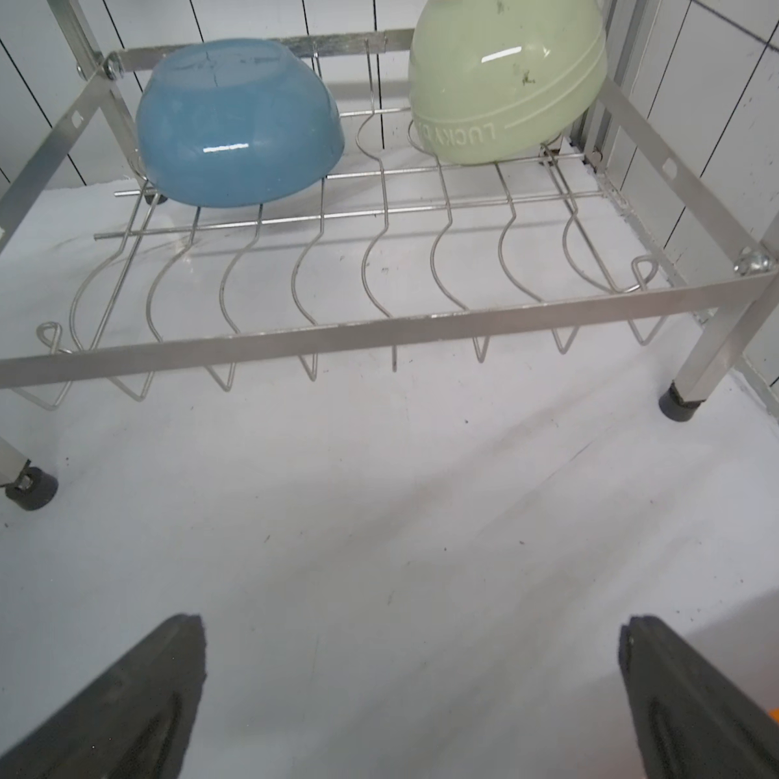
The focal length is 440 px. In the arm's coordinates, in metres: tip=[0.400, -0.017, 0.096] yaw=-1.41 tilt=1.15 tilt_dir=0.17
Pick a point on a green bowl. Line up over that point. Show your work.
Green bowl: pixel (507, 60)
Where the gripper would land: (419, 692)
Gap right in the image ≈ 0.043 m
Gap up in the image ≈ 0.234 m
Image right, in the arm's axes = (cos(yaw), sin(yaw)) = (cos(-1.41), sin(-1.41)) = (0.160, -0.987)
Image up, in the arm's axes = (-sin(yaw), cos(yaw)) = (0.987, 0.160)
Move = gap right × image right + gap up × image up = 0.043 × (0.160, -0.987) + 0.234 × (0.987, 0.160) = (0.238, -0.005) m
Target = tip + move = (0.400, -0.017) + (0.238, -0.005) = (0.638, -0.022) m
Distance to move = √(0.238² + (-0.005)²) = 0.238 m
Lined up before the move (within 0.02 m)? 0.238 ≥ 0.02, so no
